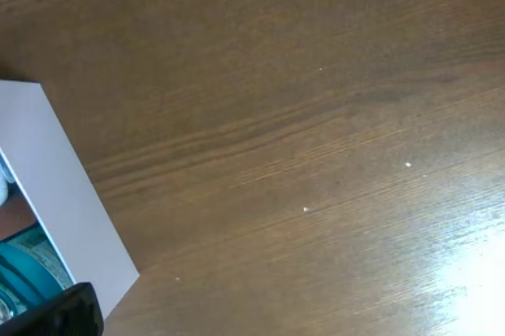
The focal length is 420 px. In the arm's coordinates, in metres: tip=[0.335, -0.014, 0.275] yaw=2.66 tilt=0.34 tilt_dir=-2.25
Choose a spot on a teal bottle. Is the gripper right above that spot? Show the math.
Teal bottle: at (13, 269)
Going straight down, the gripper lands at: (282, 160)
Offset right in the picture ~ -0.174 m
Offset up in the picture ~ -0.057 m
Picture right, in the arm's axes = (cos(yaw), sin(yaw)) = (cos(2.66), sin(2.66)) = (-0.886, 0.463)
Picture up, in the arm's axes = (-sin(yaw), cos(yaw)) = (-0.463, -0.886)
Move = offset right * picture right + offset up * picture up = -0.174 * (-0.886, 0.463) + (-0.057) * (-0.463, -0.886) = (0.181, -0.030) m
Target = tip + move = (0.335, -0.014) + (0.181, -0.030) = (0.516, -0.044) m
Distance to move = sqrt(0.181**2 + (-0.030)**2) = 0.183 m
Lined up (within 0.02 m)? 0.183 >= 0.02, so no
